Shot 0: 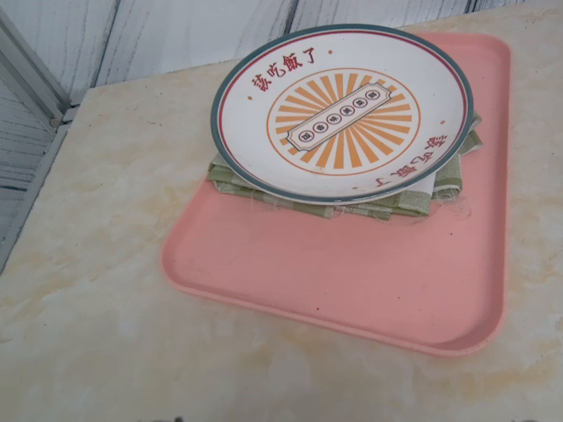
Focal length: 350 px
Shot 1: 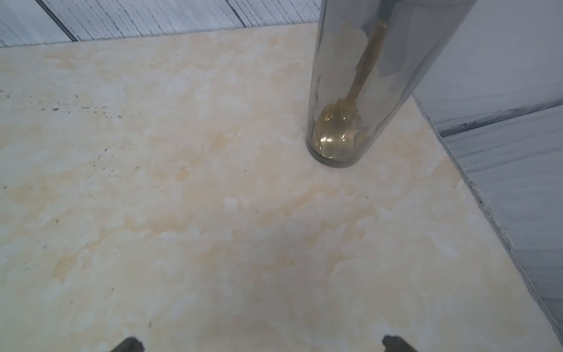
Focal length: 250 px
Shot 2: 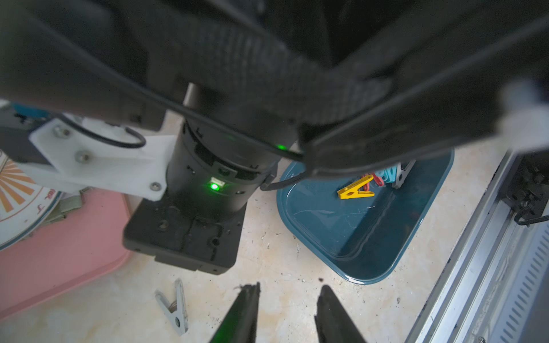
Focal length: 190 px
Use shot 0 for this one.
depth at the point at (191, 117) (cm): 36.2
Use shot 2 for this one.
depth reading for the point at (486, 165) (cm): 33.8
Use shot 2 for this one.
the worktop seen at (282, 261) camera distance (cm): 26.5
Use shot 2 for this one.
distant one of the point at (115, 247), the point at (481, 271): point at (481, 271)
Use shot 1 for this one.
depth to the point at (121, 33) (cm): 32.3
